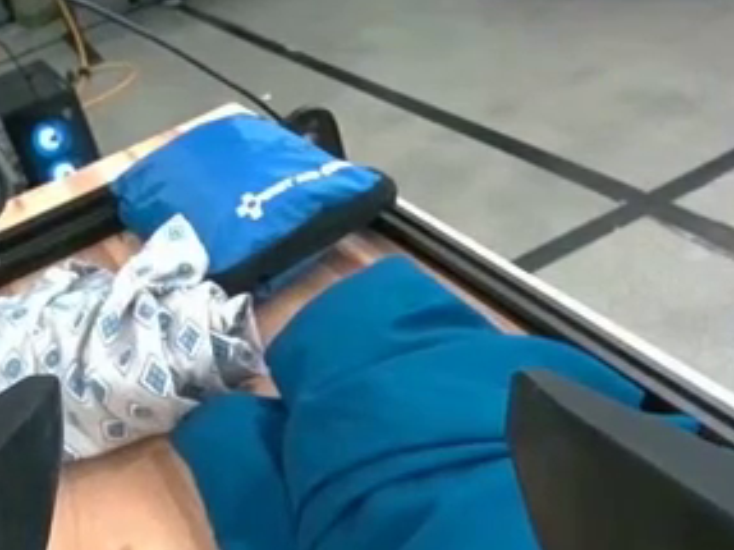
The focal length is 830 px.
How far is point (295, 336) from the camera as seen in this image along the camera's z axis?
0.473m

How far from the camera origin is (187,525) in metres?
0.452

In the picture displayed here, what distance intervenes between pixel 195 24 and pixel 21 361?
410.7 centimetres

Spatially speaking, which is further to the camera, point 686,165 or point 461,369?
point 686,165

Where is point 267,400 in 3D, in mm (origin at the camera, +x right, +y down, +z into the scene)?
(-59, 73, 479)

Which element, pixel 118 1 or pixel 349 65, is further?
pixel 118 1

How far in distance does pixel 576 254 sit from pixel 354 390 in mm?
1721

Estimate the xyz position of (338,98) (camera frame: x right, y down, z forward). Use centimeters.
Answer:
(-11.6, -65.4, 311.3)

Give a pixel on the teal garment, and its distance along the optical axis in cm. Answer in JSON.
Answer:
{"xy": [436, 464], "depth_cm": 35.5}

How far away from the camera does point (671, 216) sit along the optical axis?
208.9cm

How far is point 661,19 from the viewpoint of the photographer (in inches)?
118.99

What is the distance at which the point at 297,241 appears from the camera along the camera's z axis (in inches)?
23.19

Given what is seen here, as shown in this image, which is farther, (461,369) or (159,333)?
(159,333)

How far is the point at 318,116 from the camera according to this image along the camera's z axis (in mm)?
783

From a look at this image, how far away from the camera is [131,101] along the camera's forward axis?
3473mm

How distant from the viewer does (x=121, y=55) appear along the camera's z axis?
407.8cm

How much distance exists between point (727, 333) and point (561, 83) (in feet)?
4.199

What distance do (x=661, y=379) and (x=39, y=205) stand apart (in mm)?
603
